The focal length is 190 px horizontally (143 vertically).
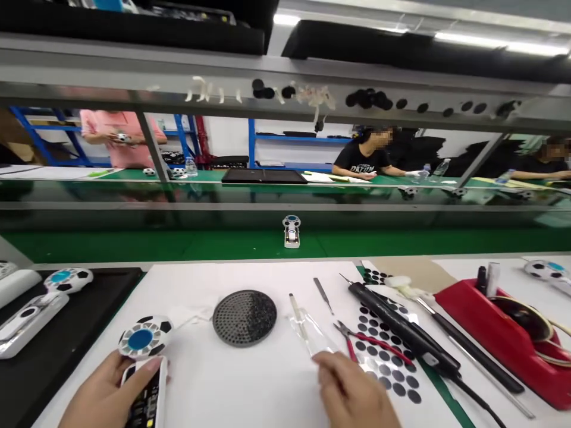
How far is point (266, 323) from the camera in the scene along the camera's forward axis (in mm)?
331

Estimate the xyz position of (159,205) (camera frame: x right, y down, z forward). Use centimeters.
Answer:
(-94.4, -8.4, 135.5)

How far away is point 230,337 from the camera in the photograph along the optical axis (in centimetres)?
30.9

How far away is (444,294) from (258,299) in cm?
40.6

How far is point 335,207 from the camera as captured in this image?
4.376 ft

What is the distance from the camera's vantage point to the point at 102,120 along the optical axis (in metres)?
1.09

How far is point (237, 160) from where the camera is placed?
9.674 ft

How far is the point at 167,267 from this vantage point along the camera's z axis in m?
0.45

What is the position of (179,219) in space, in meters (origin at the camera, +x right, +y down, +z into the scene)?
(-0.838, 0.061, 1.423)

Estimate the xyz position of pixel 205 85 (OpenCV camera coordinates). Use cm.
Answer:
(-10.9, -23.1, 25.0)

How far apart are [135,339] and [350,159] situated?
5.496ft

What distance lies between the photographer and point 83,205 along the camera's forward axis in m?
1.24

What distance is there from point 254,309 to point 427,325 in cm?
34.1

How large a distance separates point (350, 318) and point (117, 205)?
1.68 m

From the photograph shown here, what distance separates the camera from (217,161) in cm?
309.9

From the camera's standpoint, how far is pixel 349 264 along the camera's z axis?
1.681 feet
